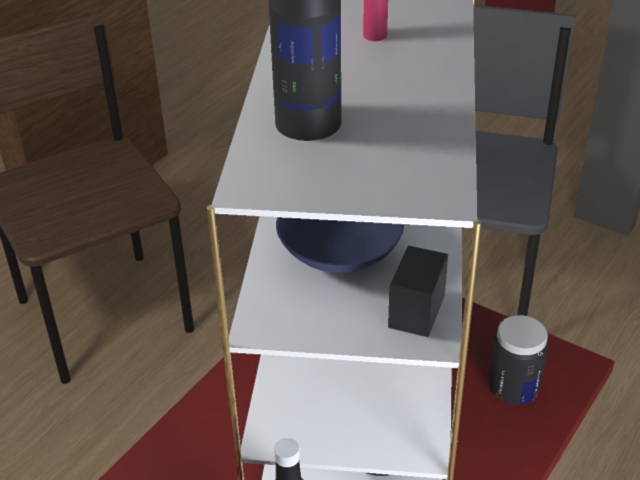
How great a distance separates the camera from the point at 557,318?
291.8 centimetres

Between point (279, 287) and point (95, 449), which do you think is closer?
point (279, 287)

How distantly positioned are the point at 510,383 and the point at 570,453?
1068 millimetres

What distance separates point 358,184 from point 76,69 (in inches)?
71.94

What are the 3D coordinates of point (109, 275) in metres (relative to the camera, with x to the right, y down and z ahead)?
(-0.661, 0.111, 3.101)

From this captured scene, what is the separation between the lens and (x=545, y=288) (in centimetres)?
302.0

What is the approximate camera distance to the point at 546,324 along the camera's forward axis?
2.899 metres

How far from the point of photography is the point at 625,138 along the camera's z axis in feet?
9.878

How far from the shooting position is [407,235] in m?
1.294

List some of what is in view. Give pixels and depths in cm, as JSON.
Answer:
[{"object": "jar", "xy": [518, 360], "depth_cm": 153.8}]

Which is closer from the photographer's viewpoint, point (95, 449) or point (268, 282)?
point (268, 282)

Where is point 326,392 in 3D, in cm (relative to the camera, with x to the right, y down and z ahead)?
(0.9, 20.9, 135.7)

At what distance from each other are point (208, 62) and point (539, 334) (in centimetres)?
284.8

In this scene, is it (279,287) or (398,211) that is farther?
(279,287)

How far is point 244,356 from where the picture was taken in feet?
5.590

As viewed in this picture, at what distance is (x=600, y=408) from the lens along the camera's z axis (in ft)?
8.693

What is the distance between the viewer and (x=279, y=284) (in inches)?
48.22

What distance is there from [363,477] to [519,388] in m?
0.292
